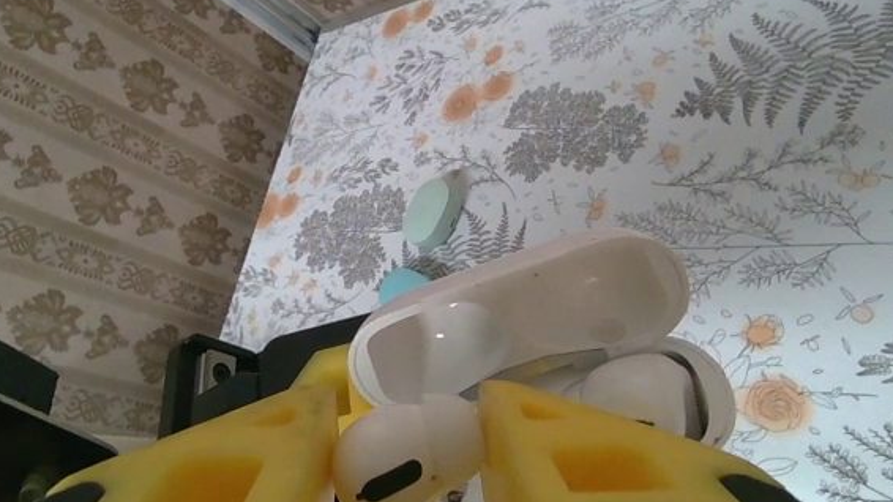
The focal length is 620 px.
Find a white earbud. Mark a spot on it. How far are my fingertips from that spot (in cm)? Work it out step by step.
Where the fingertips would meet: at (408, 411), depth ≈ 9.3 cm
White earbud: at (404, 453), depth ≈ 8.2 cm
Ahead = object depth - fingertip depth = 8.2 - 9.3 = -1.1 cm
Right of the fingertips ≈ -0.1 cm
Down from the fingertips ≈ 0.2 cm
Total distance = √(ahead² + right² + down²) = √((-1.1)² + (-0.1)² + 0.2²) = 1.1 cm
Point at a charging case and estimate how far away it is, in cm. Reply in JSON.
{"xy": [541, 314], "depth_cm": 10.3}
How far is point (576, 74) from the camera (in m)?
0.511
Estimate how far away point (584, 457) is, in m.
0.071
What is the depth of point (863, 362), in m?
0.309
